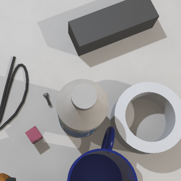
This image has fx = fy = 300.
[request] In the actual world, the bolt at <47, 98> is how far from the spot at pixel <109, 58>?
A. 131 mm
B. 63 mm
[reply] A
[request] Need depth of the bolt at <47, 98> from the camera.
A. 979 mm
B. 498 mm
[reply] B
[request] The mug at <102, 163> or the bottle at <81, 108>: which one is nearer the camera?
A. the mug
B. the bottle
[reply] B
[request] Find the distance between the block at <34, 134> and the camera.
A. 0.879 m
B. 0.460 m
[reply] B
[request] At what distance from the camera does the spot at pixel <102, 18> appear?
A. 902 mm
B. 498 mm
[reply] B
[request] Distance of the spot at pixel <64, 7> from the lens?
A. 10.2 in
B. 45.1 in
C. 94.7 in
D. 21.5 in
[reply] D
